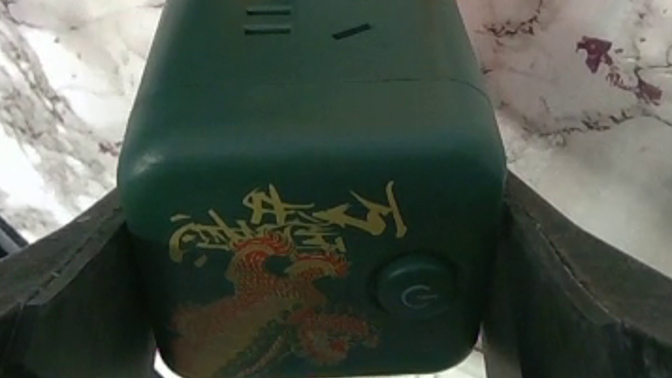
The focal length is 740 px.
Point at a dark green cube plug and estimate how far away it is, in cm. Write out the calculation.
Position in the image: (311, 173)
Edge pixels: (119, 177), (505, 170)
Size in the image = √((505 - 119)² + (177 - 170)²) = 386 px
Physical size ≈ 5.5 cm
Depth = focal length · physical size / size in the image = 740 · 5.5 / 386 = 10.5 cm
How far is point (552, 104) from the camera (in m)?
0.205
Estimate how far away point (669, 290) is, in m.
0.083
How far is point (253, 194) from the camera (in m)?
0.104
